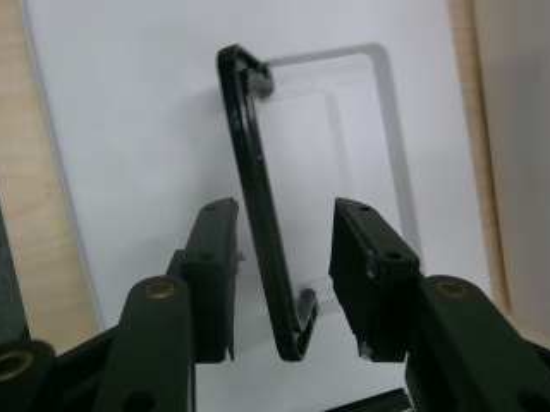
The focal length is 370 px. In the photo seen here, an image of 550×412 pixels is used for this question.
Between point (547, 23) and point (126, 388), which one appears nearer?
point (126, 388)

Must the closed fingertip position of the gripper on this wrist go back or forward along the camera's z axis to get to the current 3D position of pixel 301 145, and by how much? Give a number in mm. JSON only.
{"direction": "forward", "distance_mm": 59}

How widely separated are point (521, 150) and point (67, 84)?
20.5 centimetres

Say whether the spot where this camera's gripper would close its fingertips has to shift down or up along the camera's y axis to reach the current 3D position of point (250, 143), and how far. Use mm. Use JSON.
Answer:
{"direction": "up", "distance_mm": 23}

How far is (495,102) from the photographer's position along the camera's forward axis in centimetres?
18.8

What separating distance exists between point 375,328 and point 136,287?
0.165 ft

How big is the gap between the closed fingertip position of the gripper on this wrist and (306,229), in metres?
0.06

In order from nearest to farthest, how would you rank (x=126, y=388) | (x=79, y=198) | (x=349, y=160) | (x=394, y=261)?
(x=126, y=388) < (x=394, y=261) < (x=79, y=198) < (x=349, y=160)

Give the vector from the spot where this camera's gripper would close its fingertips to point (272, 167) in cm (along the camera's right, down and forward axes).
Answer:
(-0.4, -2.4, 5.5)

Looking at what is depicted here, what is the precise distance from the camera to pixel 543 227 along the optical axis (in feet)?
0.58

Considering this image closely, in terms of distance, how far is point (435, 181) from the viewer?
7.20 inches

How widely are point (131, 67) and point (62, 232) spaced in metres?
0.08

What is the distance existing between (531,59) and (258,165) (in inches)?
5.74

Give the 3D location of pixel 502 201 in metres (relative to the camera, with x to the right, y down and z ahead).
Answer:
(0.114, -0.002, 0.196)

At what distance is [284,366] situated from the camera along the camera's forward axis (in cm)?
17.7

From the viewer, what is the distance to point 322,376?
7.11 inches

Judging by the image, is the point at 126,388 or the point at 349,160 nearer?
the point at 126,388

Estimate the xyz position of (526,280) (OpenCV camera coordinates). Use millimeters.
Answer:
(124, 37, 192)

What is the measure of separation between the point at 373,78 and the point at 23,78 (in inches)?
6.26

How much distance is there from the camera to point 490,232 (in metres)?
0.20

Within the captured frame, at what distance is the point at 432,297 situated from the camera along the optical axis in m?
0.07

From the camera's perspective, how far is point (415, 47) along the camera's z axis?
0.583ft

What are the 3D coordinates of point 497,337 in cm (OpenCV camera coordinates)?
(3.5, 2.1, 6.2)

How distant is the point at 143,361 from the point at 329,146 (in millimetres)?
141

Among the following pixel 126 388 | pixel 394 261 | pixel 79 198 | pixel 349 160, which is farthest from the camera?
pixel 349 160

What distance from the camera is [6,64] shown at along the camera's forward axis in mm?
152
